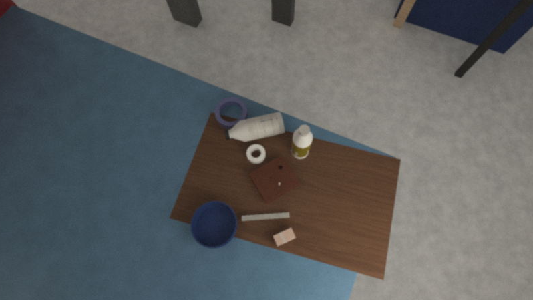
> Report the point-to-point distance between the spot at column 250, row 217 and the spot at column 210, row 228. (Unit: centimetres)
11.9
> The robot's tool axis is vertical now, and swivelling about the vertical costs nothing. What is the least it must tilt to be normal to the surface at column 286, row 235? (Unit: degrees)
0
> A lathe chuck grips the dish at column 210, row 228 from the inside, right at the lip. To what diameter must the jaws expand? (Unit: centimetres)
12.2
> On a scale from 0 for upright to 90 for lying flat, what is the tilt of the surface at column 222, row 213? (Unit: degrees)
90
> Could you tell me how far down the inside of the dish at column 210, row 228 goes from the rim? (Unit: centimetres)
3.1
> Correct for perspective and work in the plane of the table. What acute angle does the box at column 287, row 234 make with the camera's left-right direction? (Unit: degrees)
23
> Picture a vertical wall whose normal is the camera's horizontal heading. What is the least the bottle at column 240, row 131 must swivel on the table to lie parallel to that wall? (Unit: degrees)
14
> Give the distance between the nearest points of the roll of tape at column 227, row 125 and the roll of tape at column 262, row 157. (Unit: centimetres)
8.3
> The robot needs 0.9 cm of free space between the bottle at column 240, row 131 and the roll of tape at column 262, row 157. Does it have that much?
Yes
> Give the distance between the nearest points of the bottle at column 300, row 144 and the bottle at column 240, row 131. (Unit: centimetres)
4.2
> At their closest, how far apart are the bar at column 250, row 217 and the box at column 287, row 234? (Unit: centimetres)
3.0
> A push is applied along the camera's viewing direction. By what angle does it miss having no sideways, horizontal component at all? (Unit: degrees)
22
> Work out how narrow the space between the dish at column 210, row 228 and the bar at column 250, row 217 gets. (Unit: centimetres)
1.3
